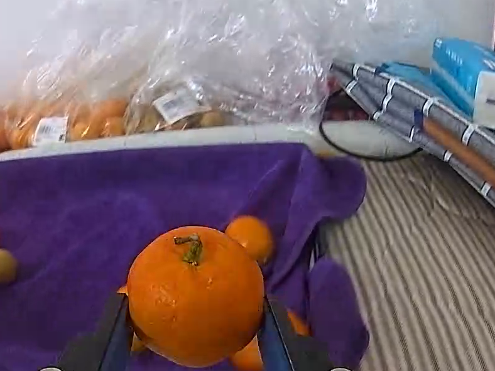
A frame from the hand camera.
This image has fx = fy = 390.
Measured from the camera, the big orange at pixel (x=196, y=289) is 10.2 centimeters away.
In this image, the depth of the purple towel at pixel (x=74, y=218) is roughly 32.7 centimeters.
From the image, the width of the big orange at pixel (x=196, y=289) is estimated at 3.9 centimeters.
